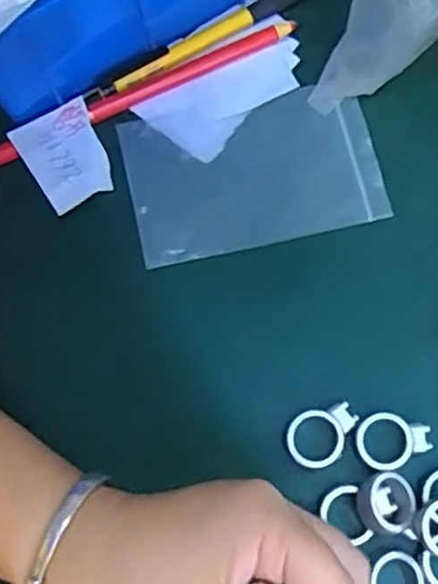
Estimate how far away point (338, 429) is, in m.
0.313
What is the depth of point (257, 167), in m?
0.350
